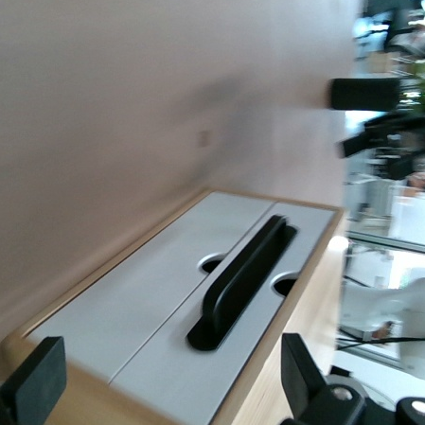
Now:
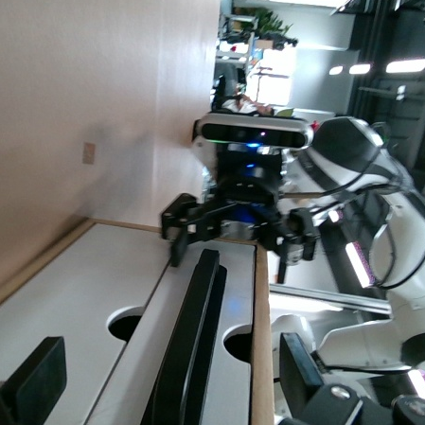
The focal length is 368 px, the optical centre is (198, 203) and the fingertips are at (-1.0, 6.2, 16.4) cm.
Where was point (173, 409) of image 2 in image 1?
[211, 310]
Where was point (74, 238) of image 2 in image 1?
[193, 203]
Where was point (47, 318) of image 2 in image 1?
[165, 257]
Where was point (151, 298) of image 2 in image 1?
[233, 249]
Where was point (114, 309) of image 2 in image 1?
[206, 254]
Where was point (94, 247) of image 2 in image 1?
[206, 209]
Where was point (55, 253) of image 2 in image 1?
[178, 215]
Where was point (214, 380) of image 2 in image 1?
[254, 303]
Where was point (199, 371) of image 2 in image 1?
[244, 296]
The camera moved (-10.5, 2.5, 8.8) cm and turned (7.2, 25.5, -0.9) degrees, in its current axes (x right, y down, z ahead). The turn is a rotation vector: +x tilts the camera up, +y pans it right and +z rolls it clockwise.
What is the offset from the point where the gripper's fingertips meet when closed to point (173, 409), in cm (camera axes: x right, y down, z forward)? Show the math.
Same point in image 1: (211, 310)
Lens distortion: small
With the camera's turn undone = (211, 310) rotated by (-7.2, -25.5, 0.9) degrees = (32, 375)
Shift in x = 32 - 173 = -141 px
Pixels from centre = 32 - 198 = -166 px
Depth = (focal length * move right - pixels from centre * move ahead) / shift = (368 * (-10.5) - (-166) * 8.8) / (-141) = (-3864 - (-1460.8)) / (-141) = -2403.2 / (-141) = 17.0 cm
Right of the camera = (x - centre x) * depth / focal length = (173 - 198) * 17.0 / 368 = -1.2 cm
Down from the camera = (y - centre y) * depth / focal length = (409 - 203) * 17.0 / 368 = 9.5 cm
From the fingertips = (right, down, depth) - fingertips = (-1.2, 9.5, 17.0) - (-1.0, 6.2, 16.4) = (-0.2, 3.3, 0.6) cm
If I closed now, would that point be between the fingertips? no
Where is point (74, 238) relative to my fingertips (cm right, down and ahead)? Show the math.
Same point in image 1: (193, 203)
Lens distortion: small
With the camera's turn undone = (193, 203) rotated by (-7.2, -25.5, 0.9) degrees = (15, 252)
Shift in x = 15 - 74 = -59 px
Pixels from centre = 15 - 198 = -183 px
Depth = (focal length * move right - pixels from centre * move ahead) / shift = (368 * (-10.5) - (-183) * 8.8) / (-59) = (-3864 - (-1610.4)) / (-59) = -2253.6 / (-59) = 38.2 cm
Right of the camera = (x - centre x) * depth / focal length = (74 - 198) * 38.2 / 368 = -12.9 cm
Down from the camera = (y - centre y) * depth / focal length = (238 - 203) * 38.2 / 368 = 3.6 cm
From the fingertips = (right, down, depth) - fingertips = (-12.9, 3.6, 38.2) - (-1.0, 6.2, 16.4) = (-11.9, -2.6, 21.8) cm
If I closed now, would that point be between the fingertips? no
